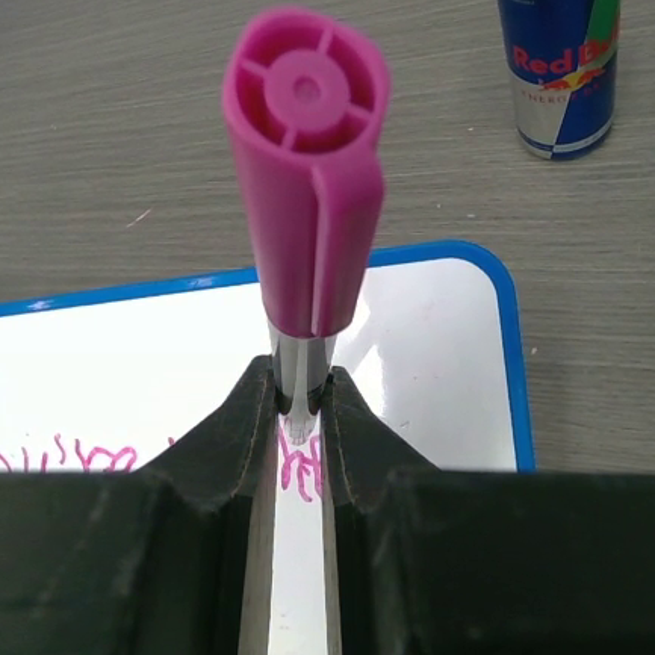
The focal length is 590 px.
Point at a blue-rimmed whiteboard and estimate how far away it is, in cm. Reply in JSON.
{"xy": [88, 380], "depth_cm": 24.7}
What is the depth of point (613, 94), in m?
0.307
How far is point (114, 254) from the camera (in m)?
0.457
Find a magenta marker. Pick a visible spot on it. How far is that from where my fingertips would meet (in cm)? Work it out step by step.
Where the fingertips would meet: pixel (299, 376), depth ≈ 14.9 cm
Magenta marker: pixel (306, 82), depth ≈ 4.8 cm
Forward = object depth - fingertip depth = 4.8 - 14.9 = -10.1 cm
Right of the fingertips ≈ 0.2 cm
Down from the fingertips ≈ -3.6 cm
Total distance = sqrt(forward^2 + right^2 + down^2) = sqrt((-10.1)^2 + 0.2^2 + (-3.6)^2) = 10.7 cm
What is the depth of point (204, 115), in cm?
47.8
